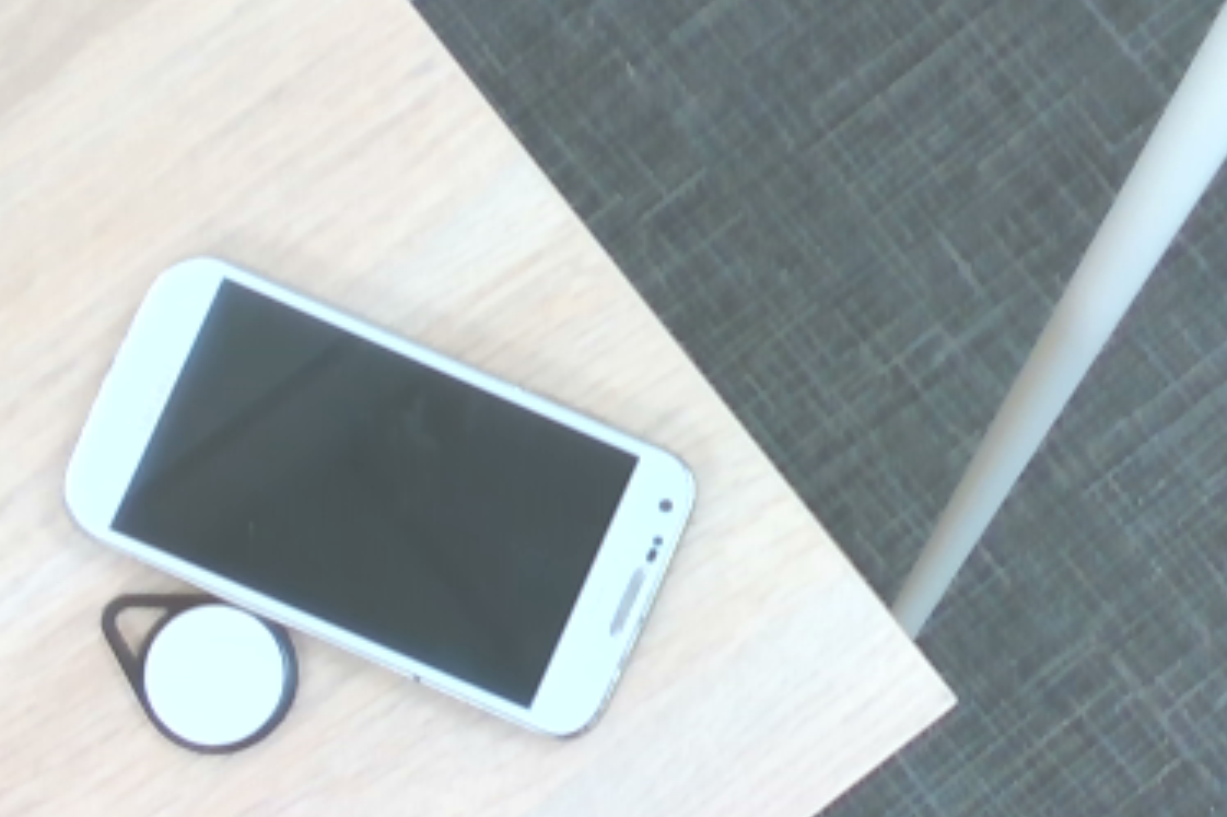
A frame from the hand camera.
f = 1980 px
1. If this photo were printed as a transparency, would the round white tag seen at 218,674 appear on the left or right when viewed face-up?
left
2. Which way should the white phone be pushed to move it toward the middle of the photo, right or left?
right
3. A card covers exactly one half of the image, left or right. Which half must it be if the white phone is hidden?
left
4. For someone behind the camera facing the same way, is the round white tag seen at 218,674 on their left-hand side?
yes
